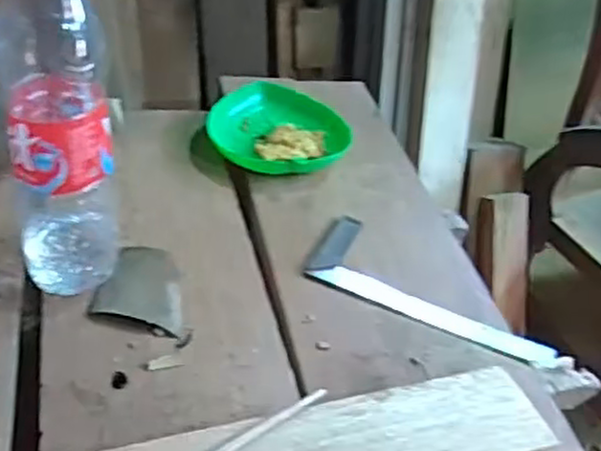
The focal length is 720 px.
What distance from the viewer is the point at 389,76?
1.223m

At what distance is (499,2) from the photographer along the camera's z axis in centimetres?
128.9

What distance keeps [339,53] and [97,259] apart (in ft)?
2.387

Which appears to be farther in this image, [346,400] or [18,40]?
[346,400]

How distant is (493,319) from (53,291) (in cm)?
43.4

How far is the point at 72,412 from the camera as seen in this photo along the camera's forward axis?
570 millimetres

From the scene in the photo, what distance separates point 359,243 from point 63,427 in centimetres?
37.1

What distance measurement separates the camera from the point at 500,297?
1.372 m

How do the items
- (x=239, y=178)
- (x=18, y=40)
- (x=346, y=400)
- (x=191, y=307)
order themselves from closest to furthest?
(x=18, y=40)
(x=346, y=400)
(x=191, y=307)
(x=239, y=178)

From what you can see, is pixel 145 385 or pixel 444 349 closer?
pixel 145 385

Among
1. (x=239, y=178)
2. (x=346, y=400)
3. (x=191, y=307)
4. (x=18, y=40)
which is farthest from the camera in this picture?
(x=239, y=178)

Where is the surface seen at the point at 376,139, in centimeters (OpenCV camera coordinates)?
(9.9, -11.2, 94.1)

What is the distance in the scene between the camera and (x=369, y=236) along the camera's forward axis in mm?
811

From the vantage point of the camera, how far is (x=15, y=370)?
61.0 cm

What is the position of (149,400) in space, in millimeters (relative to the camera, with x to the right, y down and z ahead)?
(-125, 146, 594)

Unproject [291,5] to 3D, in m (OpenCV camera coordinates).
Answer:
(-0.015, -0.370, 1.211)

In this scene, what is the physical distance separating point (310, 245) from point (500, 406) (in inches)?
10.23

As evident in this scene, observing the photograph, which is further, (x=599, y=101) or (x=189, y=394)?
(x=599, y=101)

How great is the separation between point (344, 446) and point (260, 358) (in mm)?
124

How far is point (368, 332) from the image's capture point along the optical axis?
692 millimetres

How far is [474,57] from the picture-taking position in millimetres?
1227

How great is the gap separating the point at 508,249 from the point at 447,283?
2.063 feet

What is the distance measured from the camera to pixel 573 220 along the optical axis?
1.440 m
